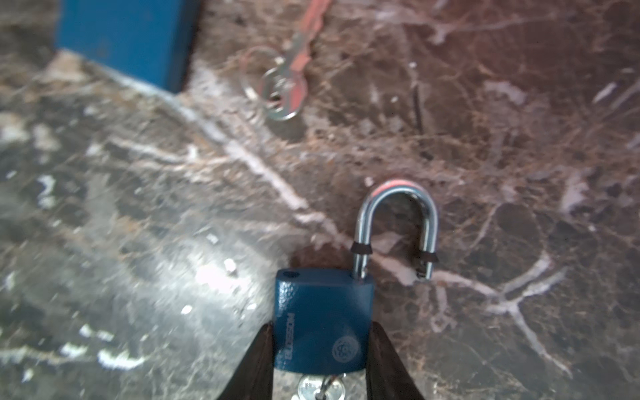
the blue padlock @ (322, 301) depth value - 0.082 m.
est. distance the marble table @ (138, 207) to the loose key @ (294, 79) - 0.080 m.
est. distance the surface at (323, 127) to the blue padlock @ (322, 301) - 0.061 m.
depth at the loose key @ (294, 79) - 0.079 m.
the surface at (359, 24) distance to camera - 0.080 m.
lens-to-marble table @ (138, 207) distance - 0.093 m.
